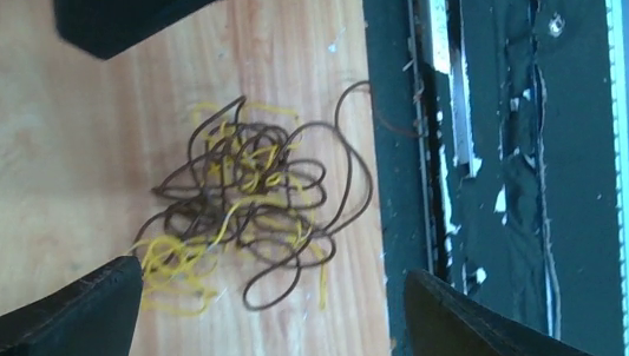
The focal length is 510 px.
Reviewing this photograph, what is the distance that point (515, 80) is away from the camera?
11.95 inches

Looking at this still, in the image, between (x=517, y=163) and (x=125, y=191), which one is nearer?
(x=125, y=191)

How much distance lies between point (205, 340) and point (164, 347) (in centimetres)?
2.0

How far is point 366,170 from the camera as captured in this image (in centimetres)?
27.2

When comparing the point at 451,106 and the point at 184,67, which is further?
the point at 451,106

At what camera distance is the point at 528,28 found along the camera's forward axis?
0.999 ft

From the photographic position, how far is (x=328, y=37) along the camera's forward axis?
269 mm

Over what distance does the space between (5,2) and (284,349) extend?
210 millimetres

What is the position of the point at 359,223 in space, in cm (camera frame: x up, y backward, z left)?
(-2.4, -27.2, -2.3)

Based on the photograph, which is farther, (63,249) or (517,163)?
(517,163)

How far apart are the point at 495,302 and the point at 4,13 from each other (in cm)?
29.3

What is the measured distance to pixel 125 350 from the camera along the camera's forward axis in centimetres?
13.1

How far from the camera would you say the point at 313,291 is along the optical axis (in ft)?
0.862

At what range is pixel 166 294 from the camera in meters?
0.239

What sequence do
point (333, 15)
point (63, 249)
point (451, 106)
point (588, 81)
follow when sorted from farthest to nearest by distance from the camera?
point (588, 81), point (451, 106), point (333, 15), point (63, 249)

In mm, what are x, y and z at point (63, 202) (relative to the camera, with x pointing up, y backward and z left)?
(-11, -225, 116)

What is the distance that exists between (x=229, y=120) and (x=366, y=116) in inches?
2.86

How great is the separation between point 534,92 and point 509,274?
10.5cm

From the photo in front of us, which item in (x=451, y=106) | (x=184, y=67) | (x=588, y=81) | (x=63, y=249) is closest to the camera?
(x=63, y=249)

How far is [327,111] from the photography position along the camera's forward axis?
0.877ft

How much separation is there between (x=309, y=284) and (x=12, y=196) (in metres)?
0.148

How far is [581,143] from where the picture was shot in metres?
0.314

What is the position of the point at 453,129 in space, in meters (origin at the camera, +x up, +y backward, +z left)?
(0.027, -0.292, -0.076)
